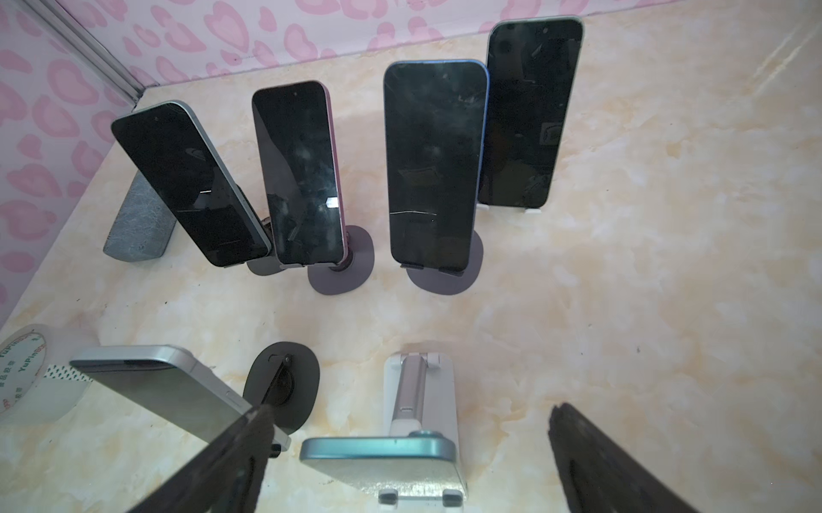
In this shot, the vertical image direction of the black stand @ (284, 375) with respect to the dark round-footed stand @ (332, 280) is down.
The horizontal direction the dark round-footed stand @ (332, 280) must move in the image to reach the phone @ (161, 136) is left.
For it to be horizontally centred in the picture, the black stand @ (284, 375) would have to travel to the right.
